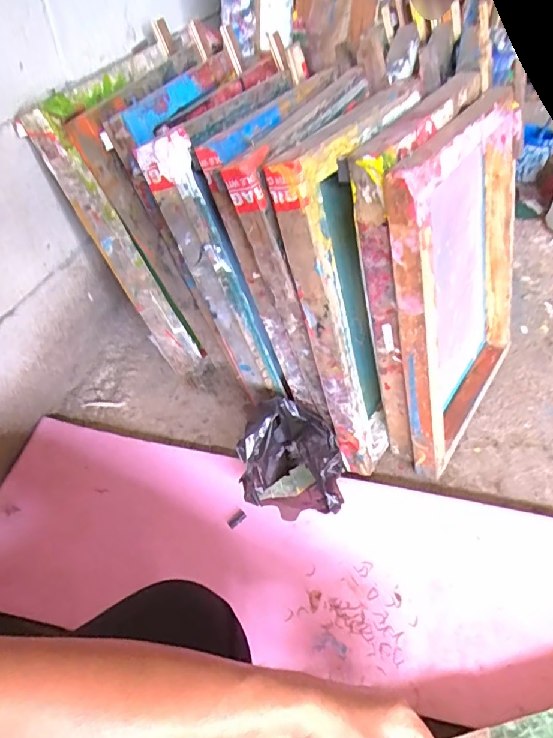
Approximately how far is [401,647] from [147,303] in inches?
22.45

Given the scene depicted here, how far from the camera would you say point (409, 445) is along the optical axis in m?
0.714

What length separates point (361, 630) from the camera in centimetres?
57.0

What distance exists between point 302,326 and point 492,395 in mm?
430

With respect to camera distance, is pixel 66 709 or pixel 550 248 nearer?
pixel 66 709

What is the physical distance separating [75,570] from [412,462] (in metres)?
0.493

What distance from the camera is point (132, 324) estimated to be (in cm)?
90.5

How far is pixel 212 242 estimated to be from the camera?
0.571 meters

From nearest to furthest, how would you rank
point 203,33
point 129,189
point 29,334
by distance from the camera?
point 129,189 → point 29,334 → point 203,33

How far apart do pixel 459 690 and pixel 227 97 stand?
785 mm

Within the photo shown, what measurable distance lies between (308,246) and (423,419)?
0.974ft

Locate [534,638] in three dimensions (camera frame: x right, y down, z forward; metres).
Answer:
(0.304, 0.318, 0.564)

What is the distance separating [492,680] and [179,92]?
802 mm

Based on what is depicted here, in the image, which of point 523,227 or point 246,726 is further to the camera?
point 523,227

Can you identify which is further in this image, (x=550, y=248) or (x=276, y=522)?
(x=550, y=248)

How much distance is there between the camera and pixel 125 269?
2.242 ft

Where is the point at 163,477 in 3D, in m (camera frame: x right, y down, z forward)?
(-0.164, 0.158, 0.693)

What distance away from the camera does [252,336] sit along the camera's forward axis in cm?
64.2

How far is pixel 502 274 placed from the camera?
0.795 m

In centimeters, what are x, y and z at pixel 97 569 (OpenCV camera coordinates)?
(-23.0, 25.7, 61.2)

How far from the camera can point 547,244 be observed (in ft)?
3.754

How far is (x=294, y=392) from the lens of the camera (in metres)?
0.714

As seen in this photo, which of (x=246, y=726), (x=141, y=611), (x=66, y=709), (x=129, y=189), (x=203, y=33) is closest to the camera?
(x=66, y=709)
